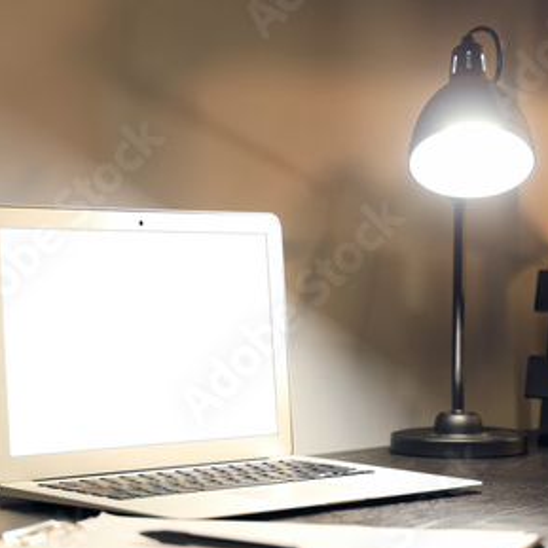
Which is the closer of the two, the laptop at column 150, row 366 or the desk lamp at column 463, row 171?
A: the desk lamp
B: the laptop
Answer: B: the laptop
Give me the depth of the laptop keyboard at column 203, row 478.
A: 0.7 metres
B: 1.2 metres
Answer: B: 1.2 metres
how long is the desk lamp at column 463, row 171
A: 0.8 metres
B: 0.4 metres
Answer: B: 0.4 metres
